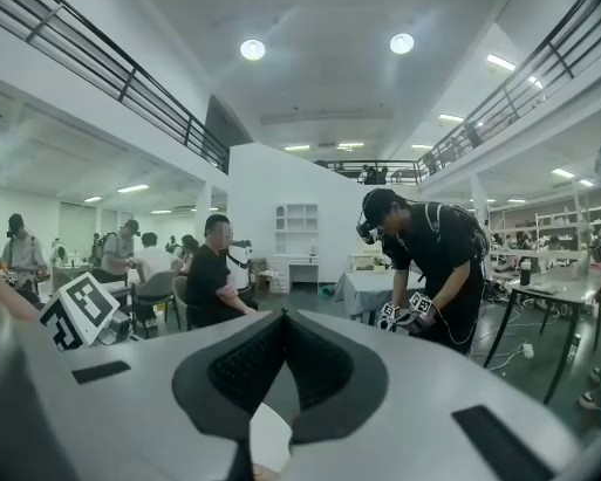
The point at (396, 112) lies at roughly 5.63m from the camera.
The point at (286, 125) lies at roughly 6.27m from the camera.
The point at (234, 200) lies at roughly 4.40m from the camera.
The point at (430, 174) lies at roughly 5.18m from the camera.
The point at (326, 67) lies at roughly 3.76m from the camera.
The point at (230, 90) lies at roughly 4.00m from the camera.
